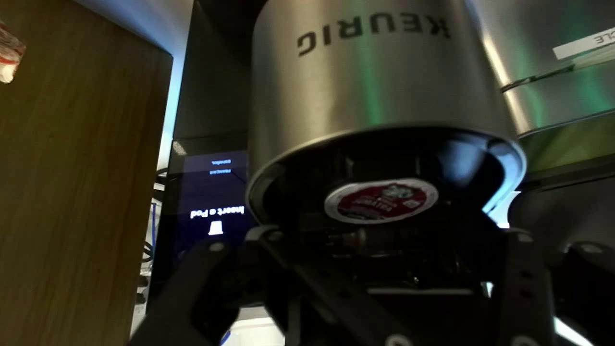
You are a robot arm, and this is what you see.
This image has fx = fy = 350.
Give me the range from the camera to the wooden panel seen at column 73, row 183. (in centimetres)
31.7 centimetres
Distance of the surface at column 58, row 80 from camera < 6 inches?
No
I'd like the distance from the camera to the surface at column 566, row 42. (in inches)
11.0 inches
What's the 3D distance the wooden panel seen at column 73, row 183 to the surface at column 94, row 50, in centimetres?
15.5 centimetres
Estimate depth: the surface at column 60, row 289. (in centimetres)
28.2 centimetres
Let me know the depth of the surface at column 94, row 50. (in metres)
0.377 metres
